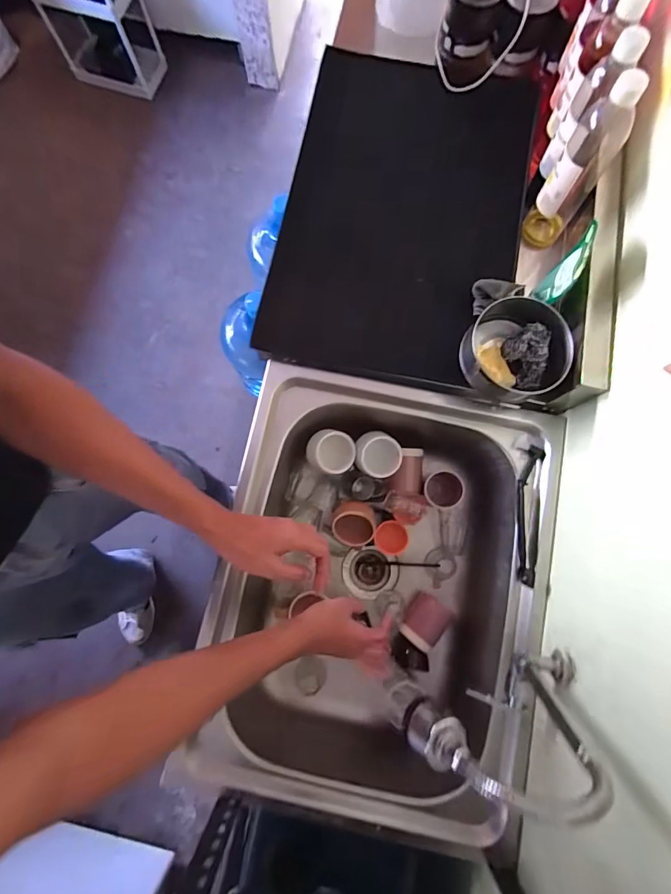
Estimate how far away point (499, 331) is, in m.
0.56
